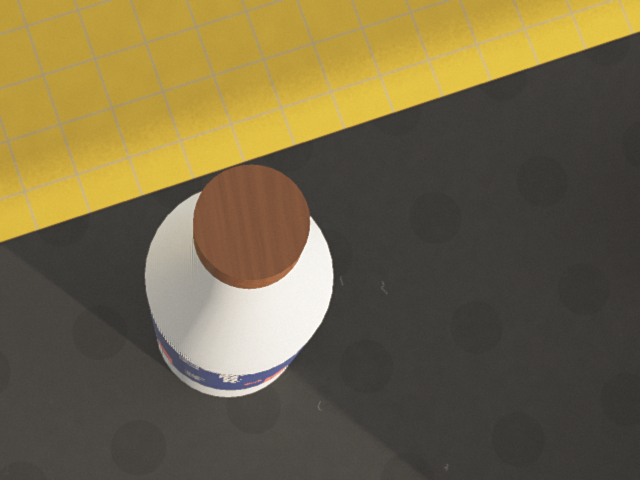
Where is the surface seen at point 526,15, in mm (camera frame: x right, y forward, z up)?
(230, 1579, 250)

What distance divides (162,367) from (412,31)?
40.72 inches

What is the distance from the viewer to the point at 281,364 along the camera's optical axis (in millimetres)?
478

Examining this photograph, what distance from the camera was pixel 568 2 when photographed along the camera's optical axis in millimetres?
1587

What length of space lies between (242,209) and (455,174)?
0.850ft

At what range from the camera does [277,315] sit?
1.386ft

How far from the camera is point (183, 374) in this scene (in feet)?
1.781

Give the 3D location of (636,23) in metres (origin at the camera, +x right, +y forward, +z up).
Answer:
(0.355, 1.590, 0.243)

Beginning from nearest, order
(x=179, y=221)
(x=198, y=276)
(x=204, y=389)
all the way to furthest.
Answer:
(x=198, y=276) < (x=179, y=221) < (x=204, y=389)

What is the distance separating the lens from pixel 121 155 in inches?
59.50

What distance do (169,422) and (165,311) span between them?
0.150 metres

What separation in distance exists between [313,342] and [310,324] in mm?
146

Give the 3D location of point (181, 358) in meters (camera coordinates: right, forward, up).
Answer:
(-0.047, 0.479, -0.040)

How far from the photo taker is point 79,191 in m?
1.501

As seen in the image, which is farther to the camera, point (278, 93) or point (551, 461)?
point (278, 93)

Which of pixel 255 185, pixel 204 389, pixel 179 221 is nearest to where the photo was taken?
pixel 255 185

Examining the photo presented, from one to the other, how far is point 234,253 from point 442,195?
0.258 metres

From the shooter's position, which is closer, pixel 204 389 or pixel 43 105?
pixel 204 389

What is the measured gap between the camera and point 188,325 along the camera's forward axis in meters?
0.433

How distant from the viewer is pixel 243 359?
0.442 m

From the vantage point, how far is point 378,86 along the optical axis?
1.550 metres
